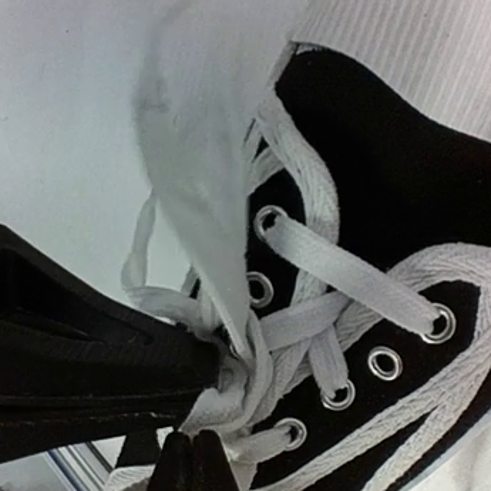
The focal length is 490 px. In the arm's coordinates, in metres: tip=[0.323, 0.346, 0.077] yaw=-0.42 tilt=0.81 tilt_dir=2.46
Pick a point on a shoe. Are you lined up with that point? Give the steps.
Shoe: pixel (443, 164)
Where the gripper would land, going straight down: (260, 406)
Gap right in the image ≈ 0.027 m
Gap up in the image ≈ 0.058 m
Image right, in the arm's axes = (cos(yaw), sin(yaw)) = (cos(-0.42), sin(-0.42)) = (0.913, -0.408)
Image up, in the arm's axes = (-sin(yaw), cos(yaw)) = (0.408, 0.913)
Move = gap right * image right + gap up * image up = 0.027 * (0.913, -0.408) + 0.058 * (0.408, 0.913) = (0.048, 0.042) m
Goal = tip + move = (0.323, 0.346) + (0.048, 0.042) = (0.371, 0.388) m
Length of the move = sqrt(0.048^2 + 0.042^2) = 0.064 m
Lined up (within 0.02 m)? 0.064 >= 0.02, so no
